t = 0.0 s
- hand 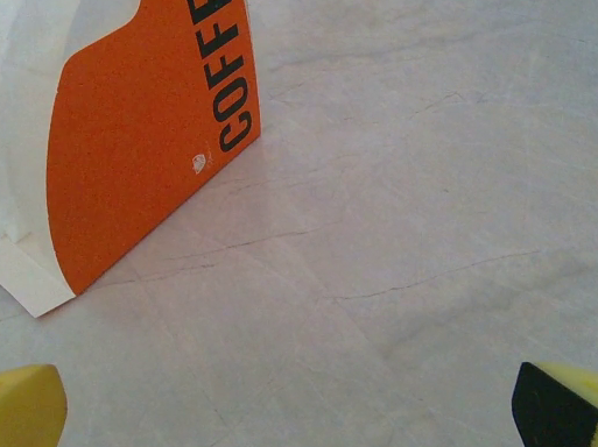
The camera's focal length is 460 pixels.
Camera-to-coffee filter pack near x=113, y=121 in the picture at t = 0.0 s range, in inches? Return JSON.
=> {"answer_in": 5.9}
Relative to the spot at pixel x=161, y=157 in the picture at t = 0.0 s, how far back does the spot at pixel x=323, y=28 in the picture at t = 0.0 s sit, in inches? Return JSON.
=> {"answer_in": 4.6}
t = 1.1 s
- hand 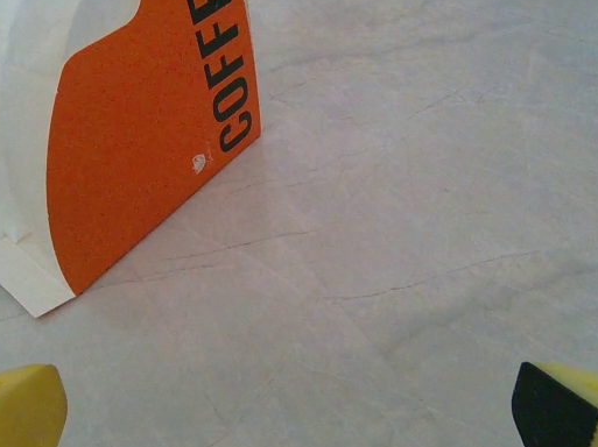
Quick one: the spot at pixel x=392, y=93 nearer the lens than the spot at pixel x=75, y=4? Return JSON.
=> {"answer": false}
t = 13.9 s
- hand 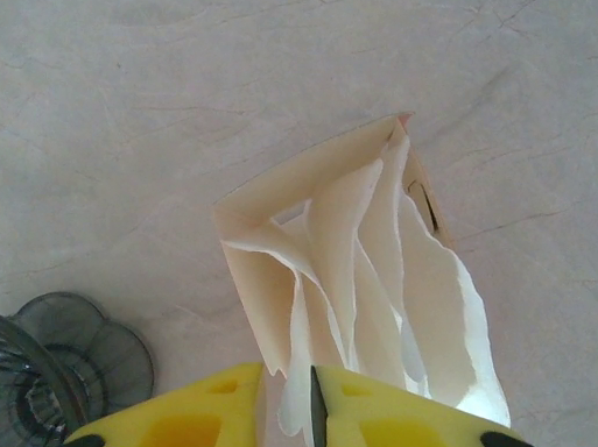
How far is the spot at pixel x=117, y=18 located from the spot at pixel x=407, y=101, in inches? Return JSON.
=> {"answer_in": 6.0}
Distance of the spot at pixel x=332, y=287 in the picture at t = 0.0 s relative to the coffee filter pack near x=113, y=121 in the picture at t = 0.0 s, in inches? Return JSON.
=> {"answer_in": 3.9}
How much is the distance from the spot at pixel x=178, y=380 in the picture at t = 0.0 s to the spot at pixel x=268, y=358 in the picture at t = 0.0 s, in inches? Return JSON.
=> {"answer_in": 1.2}
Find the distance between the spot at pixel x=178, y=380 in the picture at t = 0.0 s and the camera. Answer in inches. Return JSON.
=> {"answer_in": 6.1}
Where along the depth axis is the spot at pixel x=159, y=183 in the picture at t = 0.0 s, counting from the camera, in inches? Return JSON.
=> {"answer_in": 7.1}
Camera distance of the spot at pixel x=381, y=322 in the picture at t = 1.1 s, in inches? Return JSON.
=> {"answer_in": 6.6}
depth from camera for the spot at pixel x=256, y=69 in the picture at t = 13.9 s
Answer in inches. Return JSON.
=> {"answer_in": 8.7}
